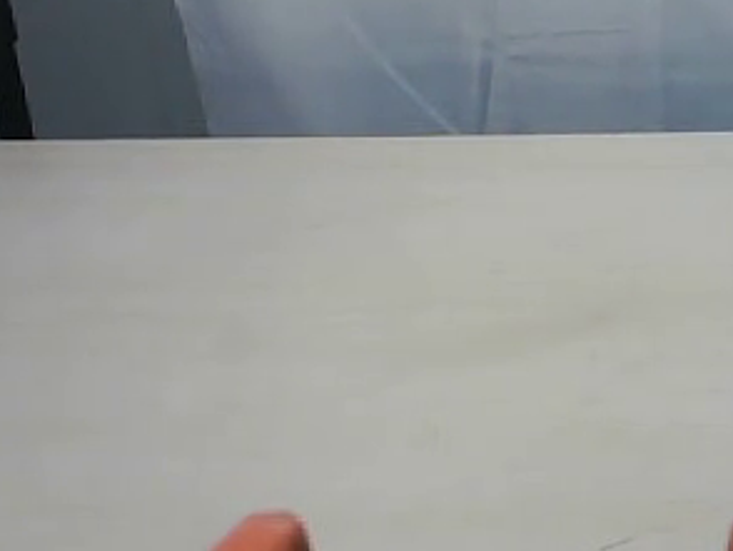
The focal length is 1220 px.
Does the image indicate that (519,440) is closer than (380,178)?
Yes

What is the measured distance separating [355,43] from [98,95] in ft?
0.609

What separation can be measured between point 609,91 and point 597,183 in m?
0.137

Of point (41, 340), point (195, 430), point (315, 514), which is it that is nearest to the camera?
point (315, 514)

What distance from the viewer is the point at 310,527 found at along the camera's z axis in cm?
42.5

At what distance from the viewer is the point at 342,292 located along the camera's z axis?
0.565 meters

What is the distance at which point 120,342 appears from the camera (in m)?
0.550

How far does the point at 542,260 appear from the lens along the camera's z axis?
1.878 feet

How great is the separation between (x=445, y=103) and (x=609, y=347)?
32.8cm

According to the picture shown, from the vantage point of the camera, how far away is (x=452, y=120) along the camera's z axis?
0.796 metres

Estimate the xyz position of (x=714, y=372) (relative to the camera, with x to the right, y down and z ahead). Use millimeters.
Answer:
(138, 39, 475)

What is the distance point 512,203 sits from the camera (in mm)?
629

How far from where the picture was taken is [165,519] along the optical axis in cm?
43.8

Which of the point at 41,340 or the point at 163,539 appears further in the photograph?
the point at 41,340

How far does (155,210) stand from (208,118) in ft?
0.610

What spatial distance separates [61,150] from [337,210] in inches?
8.01

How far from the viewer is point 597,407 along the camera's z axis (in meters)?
0.465

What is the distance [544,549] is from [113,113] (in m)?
0.548

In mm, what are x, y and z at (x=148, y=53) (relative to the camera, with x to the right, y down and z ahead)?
(-141, -145, 826)

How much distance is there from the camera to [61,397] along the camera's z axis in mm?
517

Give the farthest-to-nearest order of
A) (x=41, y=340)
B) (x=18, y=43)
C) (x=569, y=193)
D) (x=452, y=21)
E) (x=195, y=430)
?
(x=18, y=43), (x=452, y=21), (x=569, y=193), (x=41, y=340), (x=195, y=430)

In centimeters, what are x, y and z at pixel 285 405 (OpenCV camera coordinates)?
(-3.2, 5.1, 49.2)
